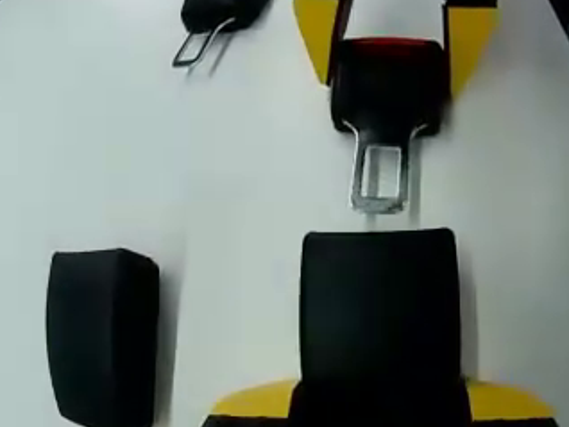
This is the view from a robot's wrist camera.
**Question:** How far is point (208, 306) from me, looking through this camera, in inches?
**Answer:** 5.9in

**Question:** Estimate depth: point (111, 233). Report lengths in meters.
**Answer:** 0.179m

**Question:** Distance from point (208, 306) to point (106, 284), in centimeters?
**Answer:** 4.3cm

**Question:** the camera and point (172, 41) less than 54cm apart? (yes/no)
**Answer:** yes

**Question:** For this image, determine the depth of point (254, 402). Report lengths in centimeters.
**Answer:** 9.3cm

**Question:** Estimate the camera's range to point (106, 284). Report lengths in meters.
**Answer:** 0.135m

